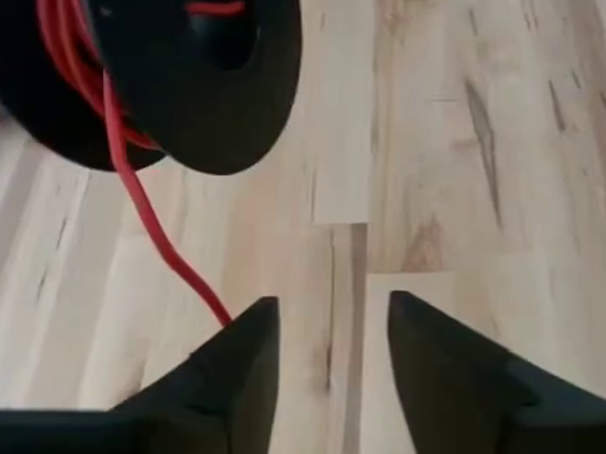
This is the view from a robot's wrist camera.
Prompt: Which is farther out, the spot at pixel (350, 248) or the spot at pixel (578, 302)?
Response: The spot at pixel (350, 248)

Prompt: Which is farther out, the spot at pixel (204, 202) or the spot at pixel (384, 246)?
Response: The spot at pixel (204, 202)

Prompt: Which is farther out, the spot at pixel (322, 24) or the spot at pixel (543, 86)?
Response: The spot at pixel (322, 24)

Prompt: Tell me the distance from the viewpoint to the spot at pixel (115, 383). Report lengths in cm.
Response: 28.8 cm

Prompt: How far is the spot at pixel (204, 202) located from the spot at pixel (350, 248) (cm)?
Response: 10.9 cm

